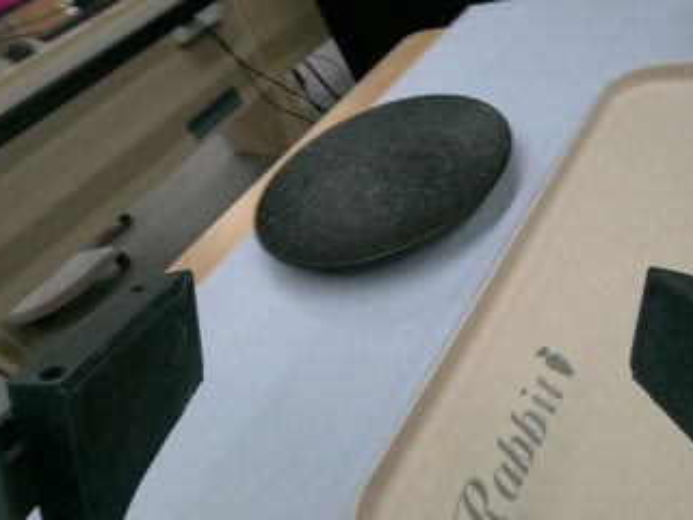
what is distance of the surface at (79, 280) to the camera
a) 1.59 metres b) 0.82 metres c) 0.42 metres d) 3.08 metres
a

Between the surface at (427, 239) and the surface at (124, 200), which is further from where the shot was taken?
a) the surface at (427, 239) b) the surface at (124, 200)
b

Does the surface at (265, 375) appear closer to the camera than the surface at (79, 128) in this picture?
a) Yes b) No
a

